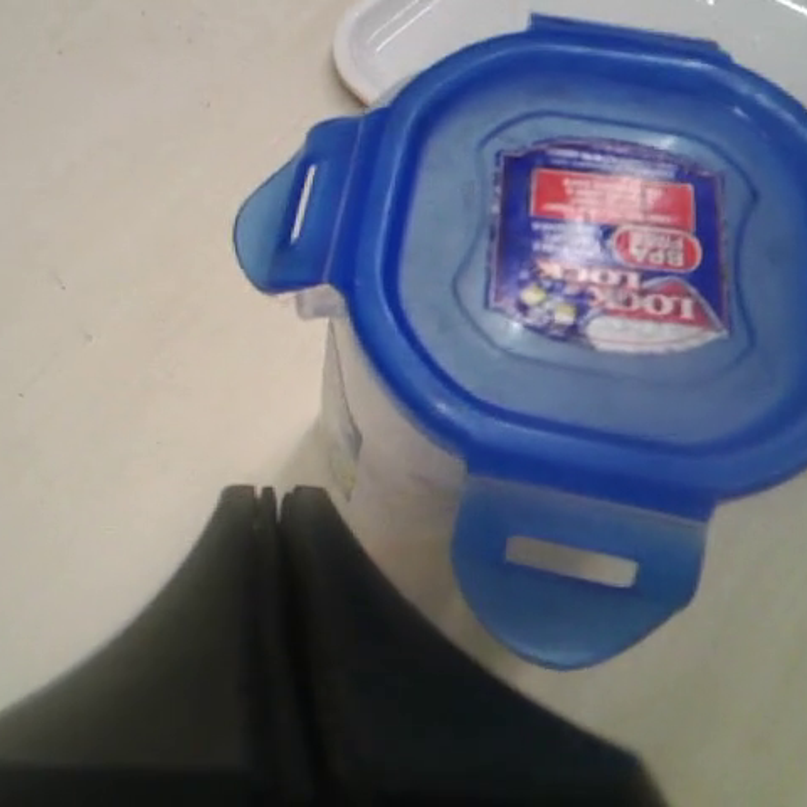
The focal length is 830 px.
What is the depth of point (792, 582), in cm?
27.7
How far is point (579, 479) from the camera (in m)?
0.120
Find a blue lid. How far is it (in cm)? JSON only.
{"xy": [569, 239], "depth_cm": 13.1}
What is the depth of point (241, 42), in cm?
35.5
